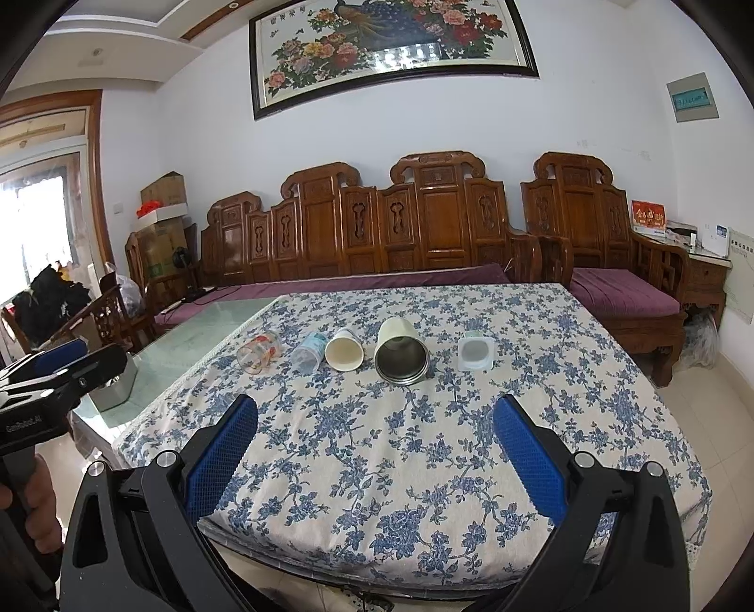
One person says the small pale green square cup at pixel (x=475, y=352) is left of the pale blue cup at pixel (x=309, y=354) in the camera view; another says right. Which word did the correct person use: left or right?
A. right
B. left

A

To touch the white paper cup at pixel (x=344, y=353) and then the small pale green square cup at pixel (x=475, y=352), should the gripper travel to the right or left?
A. left
B. right

B

